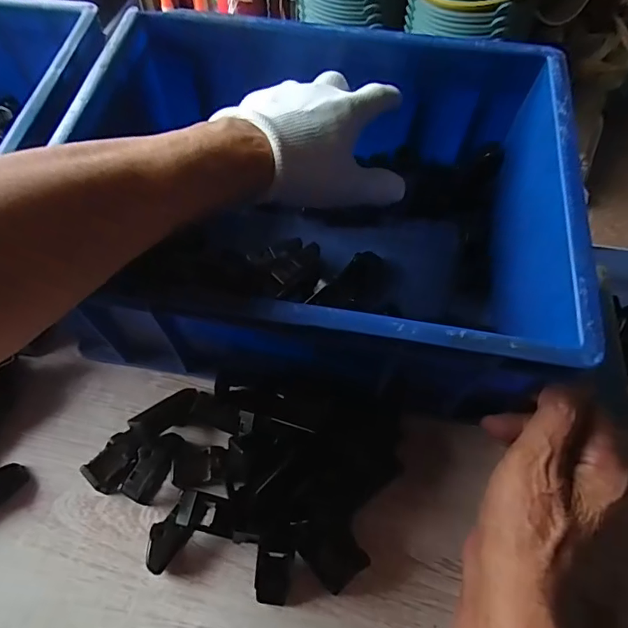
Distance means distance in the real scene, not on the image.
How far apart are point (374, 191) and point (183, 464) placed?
0.24m

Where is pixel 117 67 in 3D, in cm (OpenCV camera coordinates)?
(-15.0, -18.8, 35.7)

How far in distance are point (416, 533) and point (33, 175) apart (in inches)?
11.91

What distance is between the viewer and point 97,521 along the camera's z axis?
314 mm

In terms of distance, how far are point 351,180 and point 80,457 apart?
0.908 ft

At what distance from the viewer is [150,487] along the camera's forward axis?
32.1 centimetres

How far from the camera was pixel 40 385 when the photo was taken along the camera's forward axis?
1.181ft

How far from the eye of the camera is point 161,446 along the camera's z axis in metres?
0.32

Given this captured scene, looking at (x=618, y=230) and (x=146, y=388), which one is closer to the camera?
(x=146, y=388)

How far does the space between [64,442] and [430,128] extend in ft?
1.27

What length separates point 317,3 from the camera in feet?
3.97

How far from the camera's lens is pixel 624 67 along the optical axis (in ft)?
4.54

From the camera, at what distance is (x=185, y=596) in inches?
11.69

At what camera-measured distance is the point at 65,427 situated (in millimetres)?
342

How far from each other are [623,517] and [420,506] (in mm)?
134

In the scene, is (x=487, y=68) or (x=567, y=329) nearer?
(x=567, y=329)

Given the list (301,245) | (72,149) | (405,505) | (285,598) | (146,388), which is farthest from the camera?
(301,245)

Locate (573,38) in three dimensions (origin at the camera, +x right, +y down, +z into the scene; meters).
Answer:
(0.730, -0.777, 1.375)

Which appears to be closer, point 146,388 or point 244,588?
point 244,588

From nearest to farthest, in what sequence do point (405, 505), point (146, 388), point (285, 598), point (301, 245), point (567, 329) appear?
point (567, 329), point (285, 598), point (405, 505), point (146, 388), point (301, 245)

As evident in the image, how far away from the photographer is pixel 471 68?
1.243ft

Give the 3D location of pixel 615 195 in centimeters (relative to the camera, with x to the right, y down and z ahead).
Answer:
(92.2, -36.4, 149.8)

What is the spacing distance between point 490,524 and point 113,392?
0.27m
